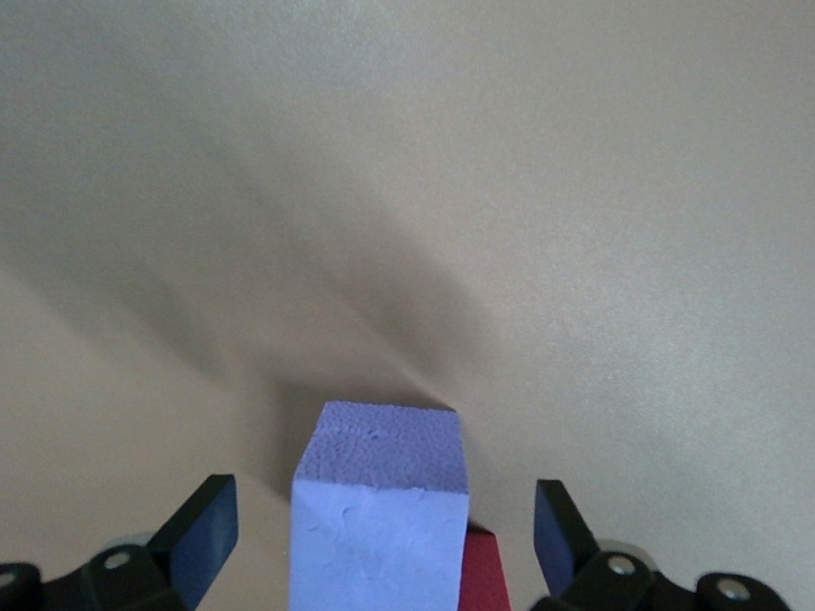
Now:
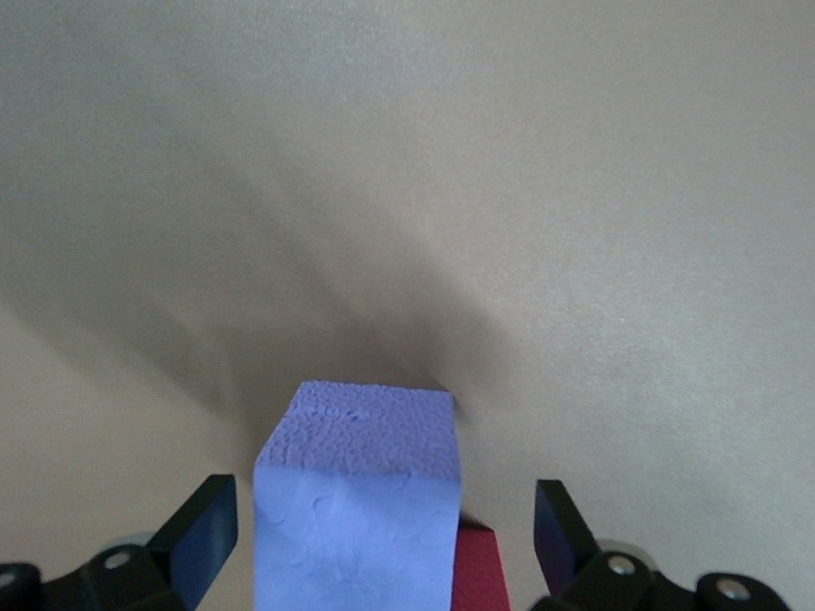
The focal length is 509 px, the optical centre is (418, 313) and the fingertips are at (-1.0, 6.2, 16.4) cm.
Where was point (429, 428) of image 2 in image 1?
[440, 446]
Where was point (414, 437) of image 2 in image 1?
[427, 455]
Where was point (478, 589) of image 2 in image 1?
[481, 588]
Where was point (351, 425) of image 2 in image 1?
[372, 444]
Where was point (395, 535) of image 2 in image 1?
[412, 540]
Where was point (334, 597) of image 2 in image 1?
[359, 592]
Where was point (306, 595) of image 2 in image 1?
[335, 591]
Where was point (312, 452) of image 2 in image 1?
[340, 468]
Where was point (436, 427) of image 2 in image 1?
[446, 445]
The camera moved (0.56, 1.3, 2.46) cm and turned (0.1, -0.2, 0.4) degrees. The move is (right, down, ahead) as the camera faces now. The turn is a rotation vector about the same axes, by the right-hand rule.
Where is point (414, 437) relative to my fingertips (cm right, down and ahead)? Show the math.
Same point in image 1: (427, 455)
Lens distortion: small
Corrected for the turn = (427, 455) rotated by (-0.1, 0.2, -0.4) degrees = (430, 456)
Parallax in y = 456 − 437 = 19 px
Pixels from centre = 456 − 313 = 143 px
Depth = (focal length × move down − pixels from centre × move ahead) ÷ parallax = (509 × 1.3 − 143 × 2.46) ÷ 19 = (661.7 − 351.78) ÷ 19 = 309.92 ÷ 19 = 16.3 cm
Right of the camera = (x − centre x) × depth ÷ focal length = (414 − 418) × 16.3 ÷ 509 = -0.1 cm
Down from the camera = (y − centre y) × depth ÷ focal length = (437 − 313) × 16.3 ÷ 509 = 4.0 cm
From the fingertips = (right, down, depth) − fingertips = (-0.1, 4.0, 16.3) − (-1.0, 6.2, 16.4) = (0.9, -2.2, -0.1) cm
Would closing now pinch that exact spot? no
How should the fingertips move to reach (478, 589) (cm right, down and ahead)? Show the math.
Same point in image 1: (481, 588)
Lens distortion: small
Corrected for the turn = (481, 588) rotated by (-0.1, 0.2, -0.4) degrees = (485, 589)
Parallax in x = 485 − 478 = 7 px, too small to triangulate
Estimated depth ≈ 17.5 cm
Right of the camera = (x − centre x) × depth ÷ focal length = (478 − 418) × 17.5 ÷ 509 = 2.1 cm
Down from the camera = (y − centre y) × depth ÷ focal length = (589 − 313) × 17.5 ÷ 509 = 9.5 cm
From the fingertips = (right, down, depth) − fingertips = (2.1, 9.5, 17.5) − (-1.0, 6.2, 16.4) = (3.1, 3.3, 1.1) cm
Would closing now pinch that exact spot? no
